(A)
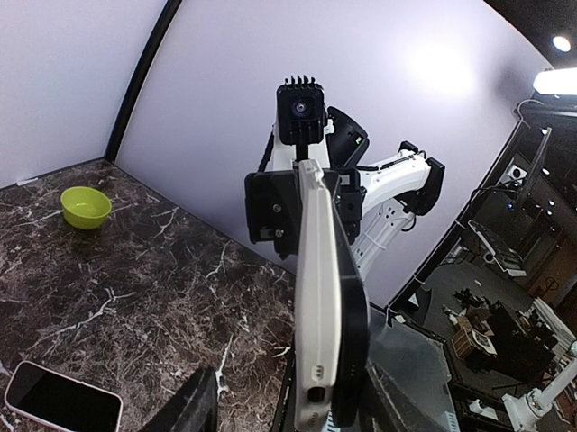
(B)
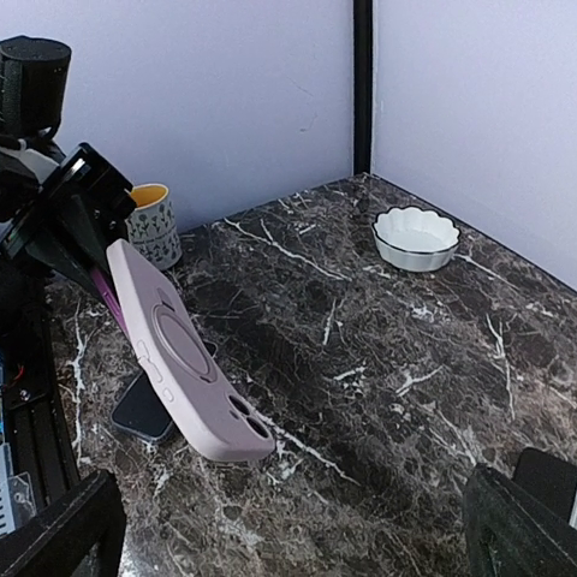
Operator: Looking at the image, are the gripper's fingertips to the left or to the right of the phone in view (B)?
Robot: Right.
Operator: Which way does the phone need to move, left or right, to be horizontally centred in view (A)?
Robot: Right.
